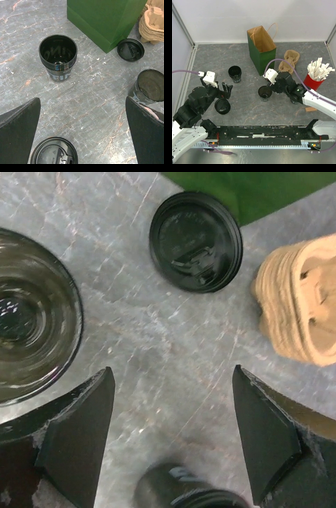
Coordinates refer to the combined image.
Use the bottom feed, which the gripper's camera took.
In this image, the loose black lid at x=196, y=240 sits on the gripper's right.
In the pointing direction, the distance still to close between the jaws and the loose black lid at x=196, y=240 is 17.1 centimeters.
